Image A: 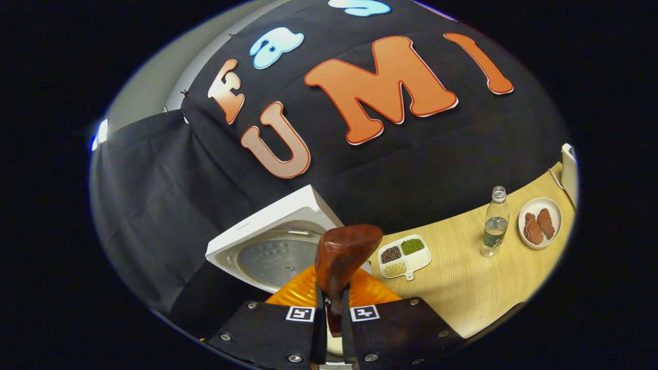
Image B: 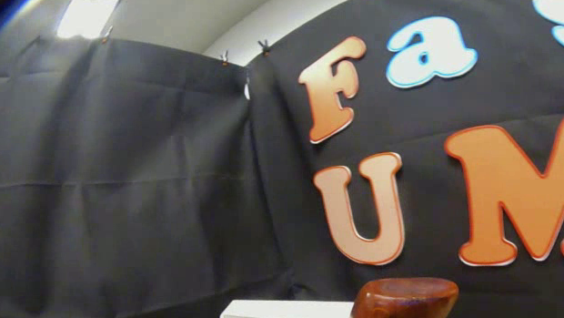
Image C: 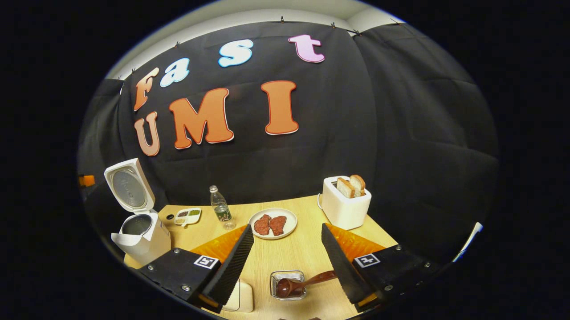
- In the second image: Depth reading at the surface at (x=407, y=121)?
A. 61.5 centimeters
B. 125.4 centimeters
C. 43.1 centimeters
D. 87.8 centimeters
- A
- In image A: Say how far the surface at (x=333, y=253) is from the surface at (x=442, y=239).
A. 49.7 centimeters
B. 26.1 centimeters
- A
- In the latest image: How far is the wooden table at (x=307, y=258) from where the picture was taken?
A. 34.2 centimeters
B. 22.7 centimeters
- A
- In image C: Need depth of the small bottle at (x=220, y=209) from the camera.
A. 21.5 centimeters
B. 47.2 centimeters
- B
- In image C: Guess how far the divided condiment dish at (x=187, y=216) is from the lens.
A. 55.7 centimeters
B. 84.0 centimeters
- A
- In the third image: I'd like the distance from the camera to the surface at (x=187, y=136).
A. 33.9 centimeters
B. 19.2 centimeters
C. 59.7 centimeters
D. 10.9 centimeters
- C
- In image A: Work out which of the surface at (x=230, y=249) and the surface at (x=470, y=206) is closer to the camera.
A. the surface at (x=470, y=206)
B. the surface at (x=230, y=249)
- B
